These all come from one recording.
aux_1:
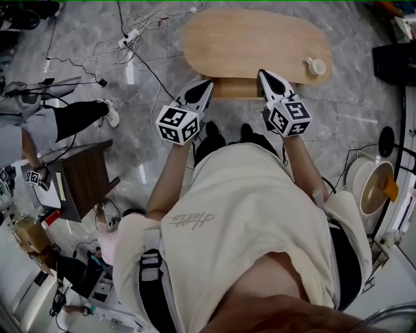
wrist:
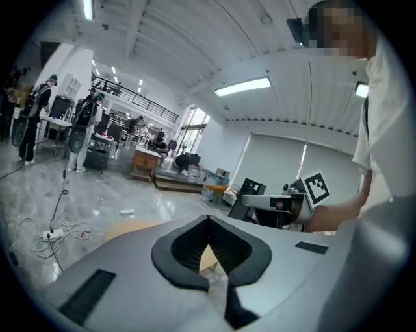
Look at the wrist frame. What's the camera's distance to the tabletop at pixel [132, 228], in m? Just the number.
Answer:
0.52
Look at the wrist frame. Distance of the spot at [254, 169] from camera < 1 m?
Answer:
no
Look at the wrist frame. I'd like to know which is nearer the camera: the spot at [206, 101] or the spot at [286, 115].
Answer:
spot at [286, 115]
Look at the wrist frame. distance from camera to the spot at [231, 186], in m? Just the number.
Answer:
3.26
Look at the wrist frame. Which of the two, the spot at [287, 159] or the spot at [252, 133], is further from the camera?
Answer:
spot at [252, 133]
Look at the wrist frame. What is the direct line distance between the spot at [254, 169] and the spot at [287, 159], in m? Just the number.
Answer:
0.97
